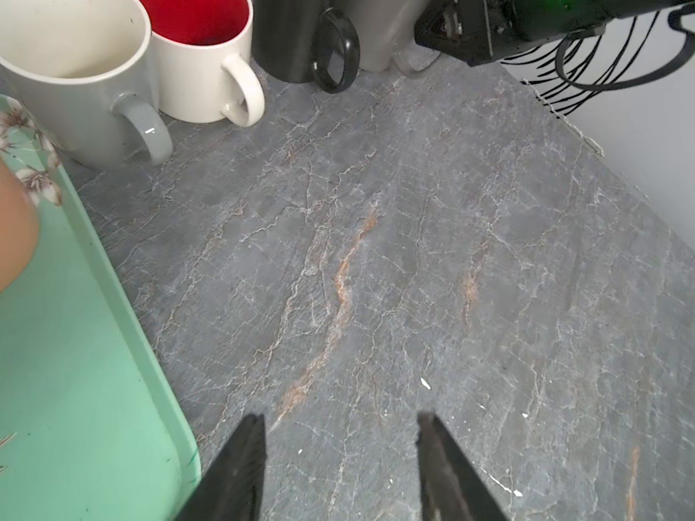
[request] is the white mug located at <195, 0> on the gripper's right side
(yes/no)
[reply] No
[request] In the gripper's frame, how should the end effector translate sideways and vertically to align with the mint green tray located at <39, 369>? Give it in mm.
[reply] To center the mint green tray located at <39, 369> on the tool axis, the gripper moves 172 millimeters left and 92 millimeters down.
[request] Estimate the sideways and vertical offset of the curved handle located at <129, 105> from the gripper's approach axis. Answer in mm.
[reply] The alignment correction needed for the curved handle located at <129, 105> in the tool frame is 117 millimeters left and 35 millimeters up.
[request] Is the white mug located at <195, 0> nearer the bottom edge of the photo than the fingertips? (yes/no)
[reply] No.
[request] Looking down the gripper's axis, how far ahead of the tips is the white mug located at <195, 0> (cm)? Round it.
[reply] The white mug located at <195, 0> is 28 centimeters ahead.
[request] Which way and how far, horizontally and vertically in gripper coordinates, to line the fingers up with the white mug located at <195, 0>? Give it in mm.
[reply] In the gripper's frame, pointing the fingers straight at the white mug located at <195, 0> calls for a shift of 115 millimeters left and 82 millimeters up.
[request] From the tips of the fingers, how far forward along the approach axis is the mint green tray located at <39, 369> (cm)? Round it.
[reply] Roughly 10 centimeters.
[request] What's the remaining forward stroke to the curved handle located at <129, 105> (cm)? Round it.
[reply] It's 15 centimeters.
